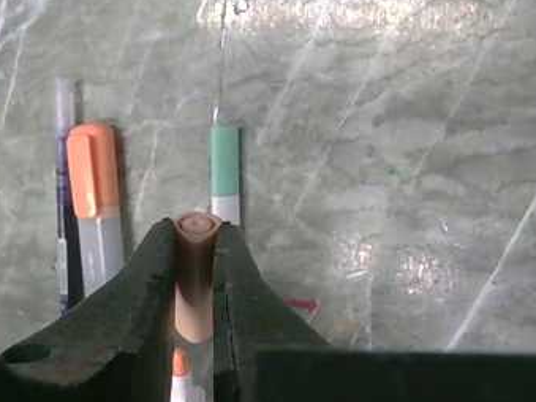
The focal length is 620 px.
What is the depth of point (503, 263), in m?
0.224
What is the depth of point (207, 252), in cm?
13.3
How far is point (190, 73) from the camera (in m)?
0.285
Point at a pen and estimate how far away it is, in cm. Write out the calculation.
Pixel: (89, 143)
Endpoints: (75, 211), (119, 207)
Apparent size = sqrt((119 - 75)^2 + (211 - 207)^2) = 44 px
Physical size ≈ 2.2 cm
Distance = focal length * physical size / apparent size = 620 * 2.2 / 44 = 31.0 cm
